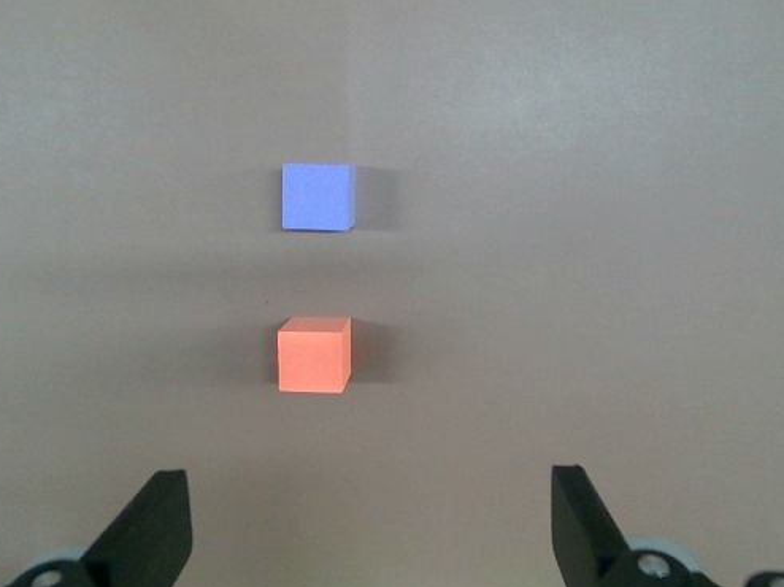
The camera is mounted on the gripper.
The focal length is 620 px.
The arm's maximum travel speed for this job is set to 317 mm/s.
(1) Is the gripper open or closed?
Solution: The gripper is open, with its two fingers spread wide apart.
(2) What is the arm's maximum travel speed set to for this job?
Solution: The maximum travel speed is set to 317 mm/s.
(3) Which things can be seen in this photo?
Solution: A blue block, an orange block and two dark gripper fingers are in view over a plain grey surface.
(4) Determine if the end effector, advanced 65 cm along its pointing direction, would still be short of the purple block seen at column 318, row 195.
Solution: Nope
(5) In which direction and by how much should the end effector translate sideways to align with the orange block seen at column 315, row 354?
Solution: Left by 7.7 cm
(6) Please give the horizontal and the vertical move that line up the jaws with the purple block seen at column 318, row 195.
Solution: Left by 7.1 cm, up by 6.7 cm
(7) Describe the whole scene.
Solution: Two blocks, one blue and one orange, sit on a plain grey surface, with the blue one farther up the image than the orange one. Both cast soft shadows to their sides. Two dark gripper fingers reach in from the bottom left and bottom right of the view.
